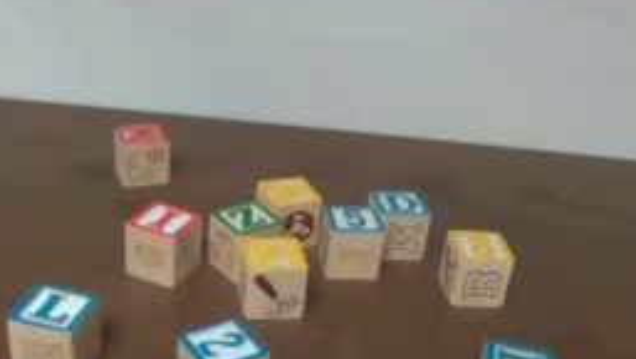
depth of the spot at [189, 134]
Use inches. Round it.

23

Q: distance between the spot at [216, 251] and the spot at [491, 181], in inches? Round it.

9

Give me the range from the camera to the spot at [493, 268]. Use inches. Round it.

17

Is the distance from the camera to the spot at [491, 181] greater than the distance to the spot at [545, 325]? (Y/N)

Y

